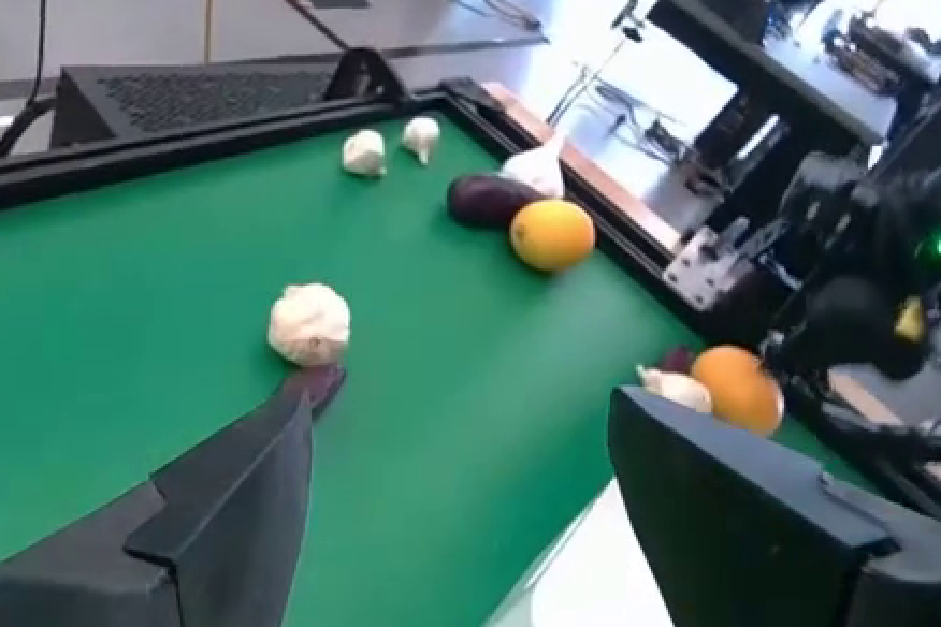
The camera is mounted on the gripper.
**Question:** Imagine arms parked at each side of the frame. Which arm, left or right, would need to stretch more to reach the whitish garlic-like bulb located at (308, 325)?
**Answer:** right

**Question:** Taking image rows numbered from the bottom, is the row of the garlic bulb located at (366, 147) minus the row of the whitish garlic-like bulb located at (308, 325) positive or negative?
**Answer:** positive

